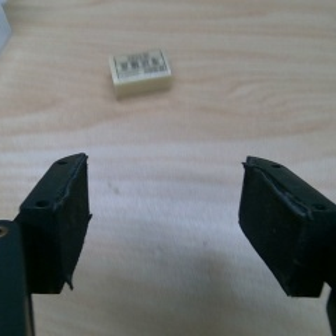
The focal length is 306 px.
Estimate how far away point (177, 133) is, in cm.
15.8
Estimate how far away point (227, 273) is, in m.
0.122
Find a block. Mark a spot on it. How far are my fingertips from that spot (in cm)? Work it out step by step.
Where the fingertips would meet: at (163, 185), depth ≈ 11.2 cm
Block: at (140, 70), depth ≈ 16.9 cm
Ahead = object depth - fingertip depth = 16.9 - 11.2 = 5.7 cm
Right of the fingertips ≈ -0.8 cm
Down from the fingertips ≈ -6.0 cm
Total distance = √(ahead² + right² + down²) = √(5.7² + (-0.8)² + (-6.0)²) = 8.3 cm
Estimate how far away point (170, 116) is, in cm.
16.5
